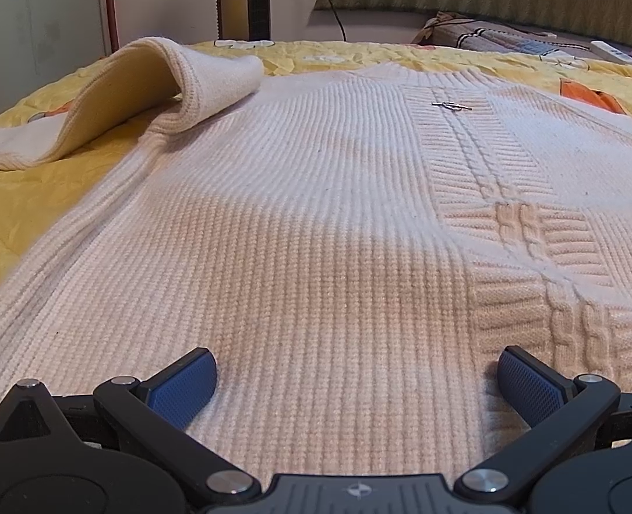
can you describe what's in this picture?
a cream-coloured knit sweater with a small metal piece near the top is spread out on a yellow patterned bedspread, with a black gripper with blue pads in front of it.
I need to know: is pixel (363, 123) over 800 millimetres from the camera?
no
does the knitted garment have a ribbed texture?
yes, much of it is covered in ribbed knitting.
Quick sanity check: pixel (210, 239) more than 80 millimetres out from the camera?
yes
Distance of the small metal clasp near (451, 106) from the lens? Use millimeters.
364
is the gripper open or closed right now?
the gripper is open, with a wide gap between its two fingers.
